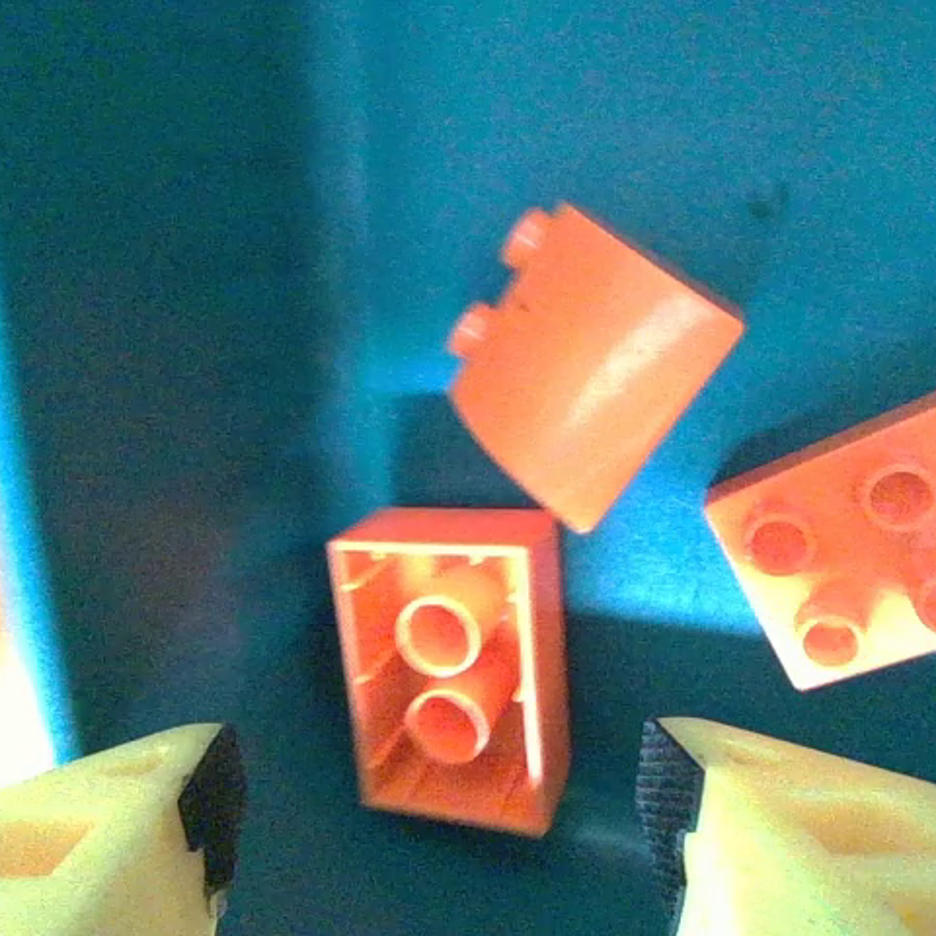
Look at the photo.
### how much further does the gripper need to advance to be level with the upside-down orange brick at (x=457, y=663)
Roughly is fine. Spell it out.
three centimetres

